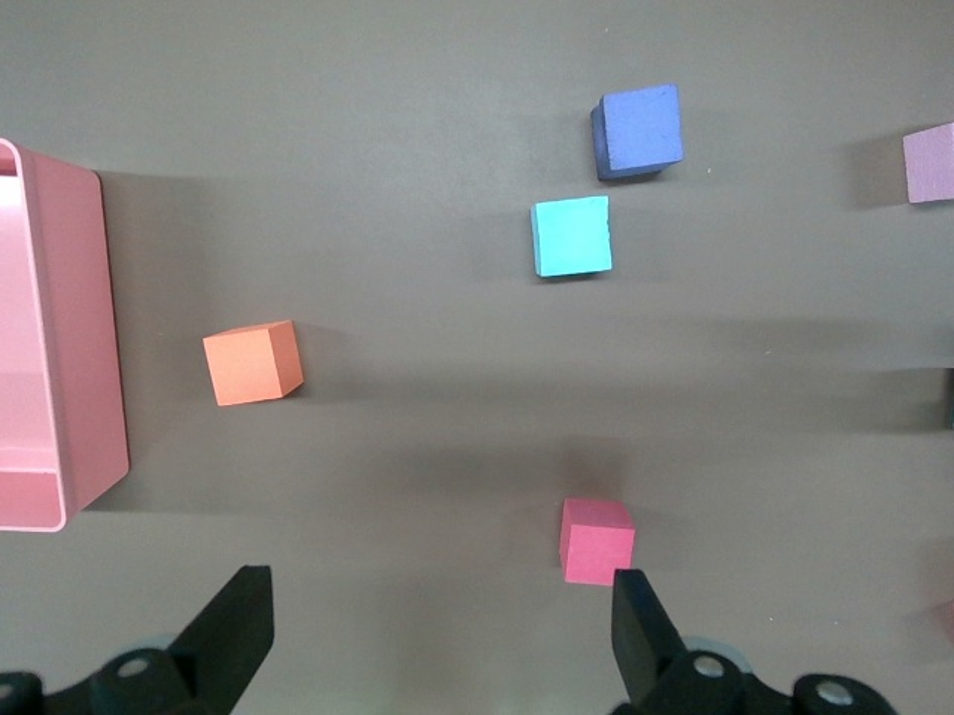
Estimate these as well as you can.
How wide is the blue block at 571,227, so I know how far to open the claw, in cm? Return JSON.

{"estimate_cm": 6.0}

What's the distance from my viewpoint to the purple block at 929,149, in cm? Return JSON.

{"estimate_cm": 48.3}

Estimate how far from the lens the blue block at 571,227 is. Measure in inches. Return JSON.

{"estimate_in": 18.5}

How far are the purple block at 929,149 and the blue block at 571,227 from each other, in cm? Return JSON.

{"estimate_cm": 31.2}

